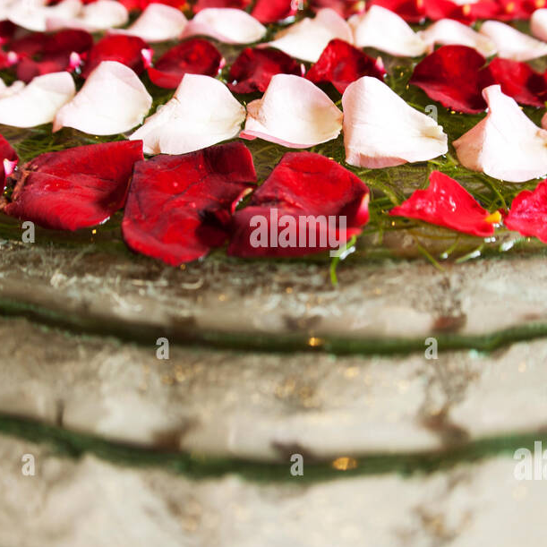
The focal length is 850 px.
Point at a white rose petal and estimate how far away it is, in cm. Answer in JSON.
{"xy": [192, 118], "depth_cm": 31.3}
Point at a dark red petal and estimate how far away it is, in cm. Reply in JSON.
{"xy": [73, 185], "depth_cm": 28.9}
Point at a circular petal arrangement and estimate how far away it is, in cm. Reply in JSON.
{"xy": [306, 74], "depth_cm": 33.9}
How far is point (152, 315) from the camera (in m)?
0.252
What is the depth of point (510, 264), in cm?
27.0
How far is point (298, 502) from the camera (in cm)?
22.8
